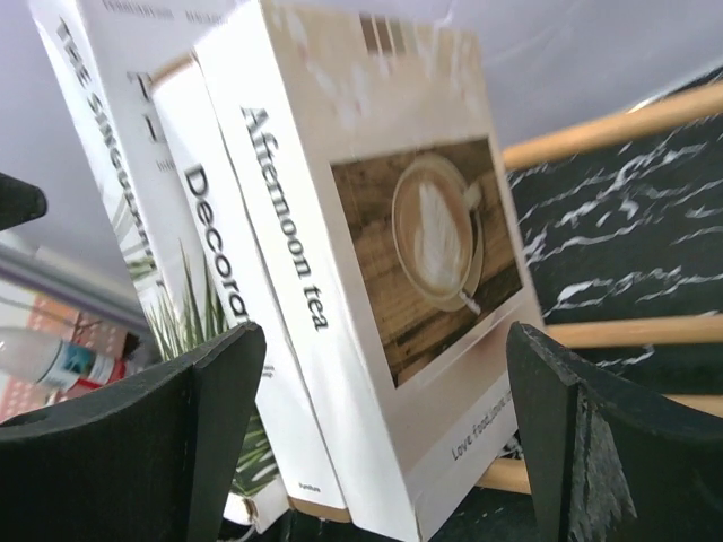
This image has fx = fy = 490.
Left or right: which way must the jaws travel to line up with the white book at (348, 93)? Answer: left
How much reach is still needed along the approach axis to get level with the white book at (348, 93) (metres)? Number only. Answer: 0.099
